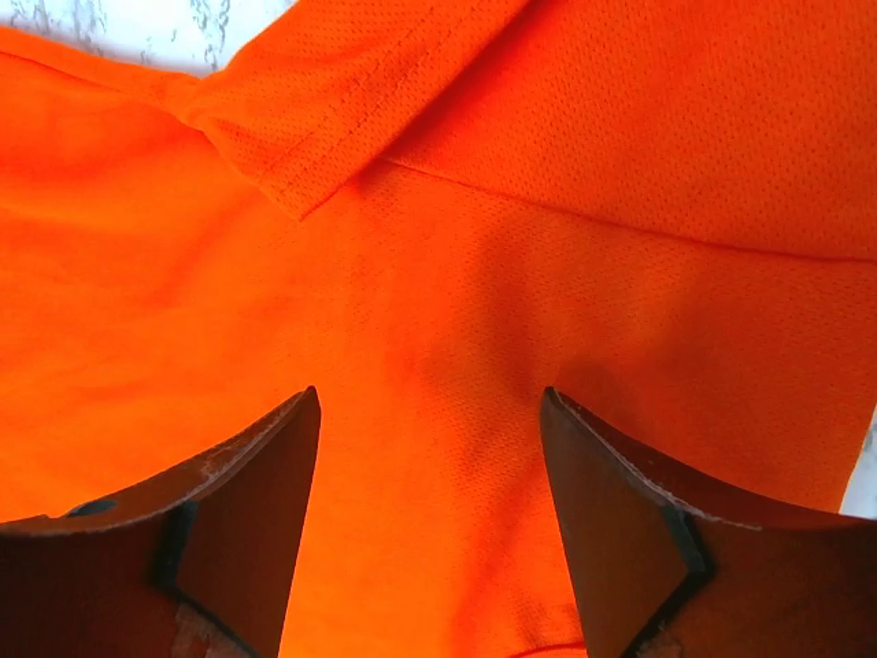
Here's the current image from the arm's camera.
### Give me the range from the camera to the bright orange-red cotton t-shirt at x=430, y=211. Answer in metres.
0.146

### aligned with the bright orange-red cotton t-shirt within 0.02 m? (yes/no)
No

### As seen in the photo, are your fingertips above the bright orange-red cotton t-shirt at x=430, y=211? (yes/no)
No

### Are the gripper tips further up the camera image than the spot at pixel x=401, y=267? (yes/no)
No

